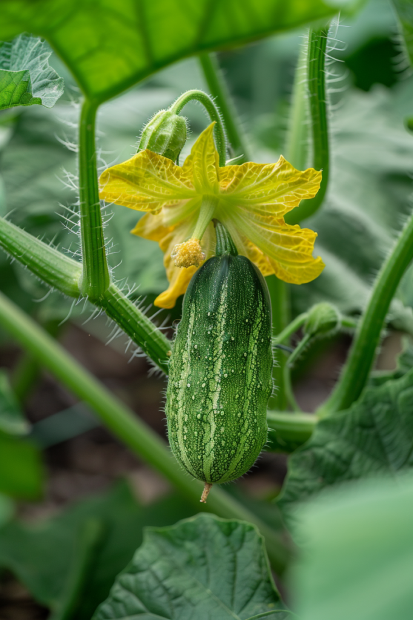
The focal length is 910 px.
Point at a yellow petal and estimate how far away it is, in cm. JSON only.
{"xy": [267, 186], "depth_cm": 31.7}
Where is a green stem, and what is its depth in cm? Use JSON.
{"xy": [89, 210], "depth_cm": 32.2}
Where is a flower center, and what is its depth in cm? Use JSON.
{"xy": [194, 243], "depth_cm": 31.9}
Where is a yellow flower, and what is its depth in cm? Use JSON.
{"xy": [221, 201], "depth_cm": 33.0}
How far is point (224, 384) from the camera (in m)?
0.313
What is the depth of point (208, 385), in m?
0.313
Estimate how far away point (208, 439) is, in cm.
31.3
